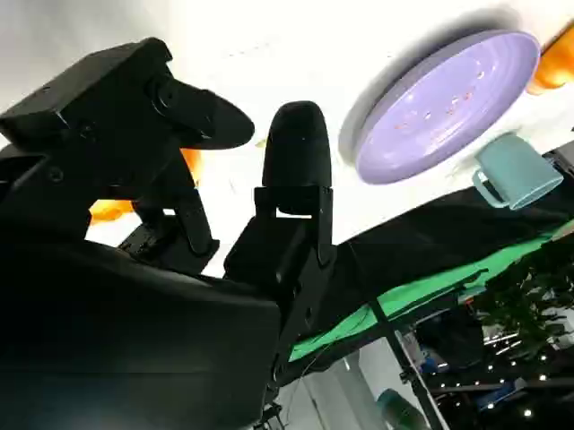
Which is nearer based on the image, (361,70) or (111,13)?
(111,13)

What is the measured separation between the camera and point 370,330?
116.2cm

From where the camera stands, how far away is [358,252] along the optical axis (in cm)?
91.0

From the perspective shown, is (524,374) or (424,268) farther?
(524,374)

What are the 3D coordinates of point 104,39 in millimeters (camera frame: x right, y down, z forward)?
(-94, -92, 179)

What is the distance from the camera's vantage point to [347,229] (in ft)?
1.964

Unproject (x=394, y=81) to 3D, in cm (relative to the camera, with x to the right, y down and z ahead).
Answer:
(9.3, -11.9, 30.5)

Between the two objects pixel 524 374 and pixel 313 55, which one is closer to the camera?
pixel 313 55

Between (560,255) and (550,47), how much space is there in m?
4.239

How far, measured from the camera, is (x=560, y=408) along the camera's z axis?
4589mm

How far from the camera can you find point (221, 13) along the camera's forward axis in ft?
0.633

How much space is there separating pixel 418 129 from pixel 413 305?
90.6cm

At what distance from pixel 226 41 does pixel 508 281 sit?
450.2cm

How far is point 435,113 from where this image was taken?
0.374 m

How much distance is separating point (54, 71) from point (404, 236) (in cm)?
88.0

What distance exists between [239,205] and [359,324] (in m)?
0.679

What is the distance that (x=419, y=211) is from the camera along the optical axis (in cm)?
97.0

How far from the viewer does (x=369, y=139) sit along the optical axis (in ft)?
1.158

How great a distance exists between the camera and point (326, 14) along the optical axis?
0.723 feet

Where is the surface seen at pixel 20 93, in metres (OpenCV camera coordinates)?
(-0.141, -0.066, 0.183)

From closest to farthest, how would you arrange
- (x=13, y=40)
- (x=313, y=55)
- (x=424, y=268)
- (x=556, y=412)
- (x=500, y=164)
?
1. (x=13, y=40)
2. (x=313, y=55)
3. (x=500, y=164)
4. (x=424, y=268)
5. (x=556, y=412)

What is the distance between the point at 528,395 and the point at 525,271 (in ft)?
7.537

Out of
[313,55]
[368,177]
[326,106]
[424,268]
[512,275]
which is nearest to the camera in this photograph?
[313,55]
